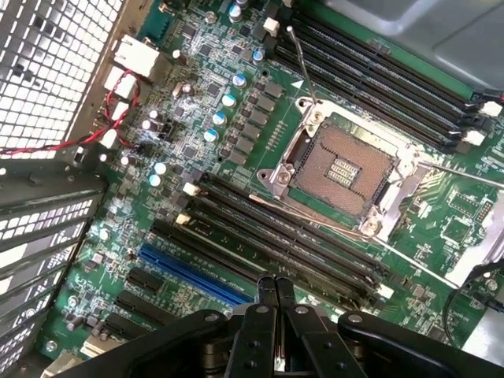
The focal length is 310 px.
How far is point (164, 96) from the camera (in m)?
0.215
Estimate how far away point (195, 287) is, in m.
0.229
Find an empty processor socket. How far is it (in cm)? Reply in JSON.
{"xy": [342, 169], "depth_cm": 21.5}
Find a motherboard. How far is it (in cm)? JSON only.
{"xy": [197, 94], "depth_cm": 21.4}
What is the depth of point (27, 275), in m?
0.184
